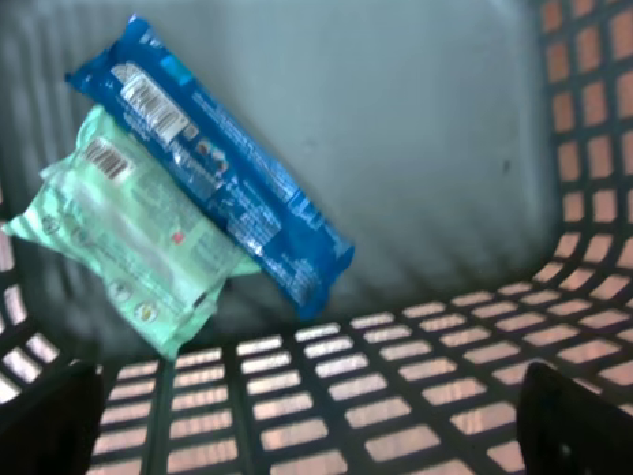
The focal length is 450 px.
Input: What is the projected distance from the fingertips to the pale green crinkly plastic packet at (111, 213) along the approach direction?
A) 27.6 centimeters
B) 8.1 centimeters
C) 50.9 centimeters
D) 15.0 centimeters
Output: D) 15.0 centimeters
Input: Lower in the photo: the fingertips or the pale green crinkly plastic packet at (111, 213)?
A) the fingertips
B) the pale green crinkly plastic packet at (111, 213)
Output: A) the fingertips
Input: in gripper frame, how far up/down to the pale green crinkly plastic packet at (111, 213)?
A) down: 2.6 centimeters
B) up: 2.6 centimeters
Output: A) down: 2.6 centimeters
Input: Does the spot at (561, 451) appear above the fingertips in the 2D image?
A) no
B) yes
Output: A) no
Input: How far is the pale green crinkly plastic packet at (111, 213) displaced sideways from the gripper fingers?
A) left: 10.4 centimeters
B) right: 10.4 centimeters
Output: A) left: 10.4 centimeters
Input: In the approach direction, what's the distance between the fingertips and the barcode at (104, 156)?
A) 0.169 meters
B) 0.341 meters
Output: A) 0.169 meters
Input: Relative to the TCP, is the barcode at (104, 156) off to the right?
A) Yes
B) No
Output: B) No
